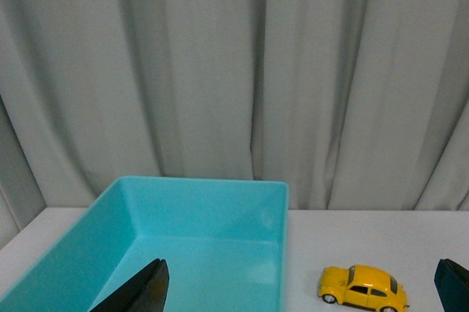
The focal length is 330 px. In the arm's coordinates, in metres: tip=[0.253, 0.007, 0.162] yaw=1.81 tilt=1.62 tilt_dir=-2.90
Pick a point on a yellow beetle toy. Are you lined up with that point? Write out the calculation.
Yellow beetle toy: at (362, 289)
Going straight down, the gripper lands: below the image
Offset right in the image ≈ 0.106 m
Offset up in the image ≈ 0.208 m
Image right, in the arm's axes = (cos(yaw), sin(yaw)) = (cos(1.81), sin(1.81)) = (-0.237, 0.972)
Image up, in the arm's axes = (-sin(yaw), cos(yaw)) = (-0.972, -0.237)
Move = offset right * image right + offset up * image up = 0.106 * (-0.237, 0.972) + 0.208 * (-0.972, -0.237) = (-0.227, 0.054) m
New position = tip + move = (0.253, 0.007) + (-0.227, 0.054) = (0.026, 0.061) m
Length of the move = sqrt((-0.227)^2 + 0.054^2) = 0.233 m
Lined up (within 0.02 m)? 0.233 >= 0.02, so no
